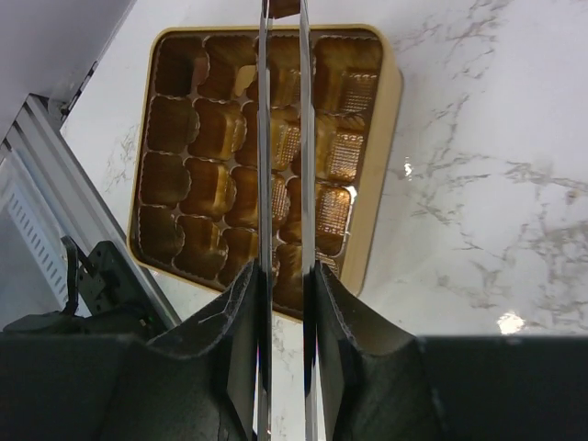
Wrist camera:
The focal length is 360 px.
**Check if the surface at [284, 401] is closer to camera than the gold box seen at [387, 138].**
no

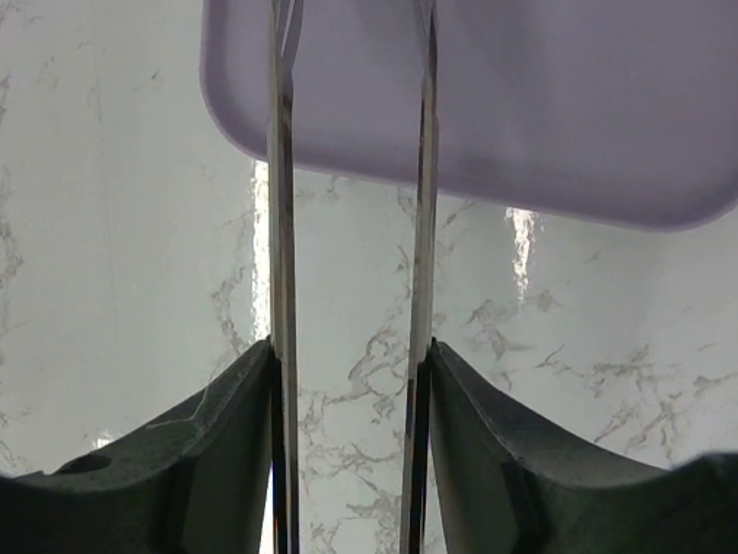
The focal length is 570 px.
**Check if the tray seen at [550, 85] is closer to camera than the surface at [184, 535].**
no

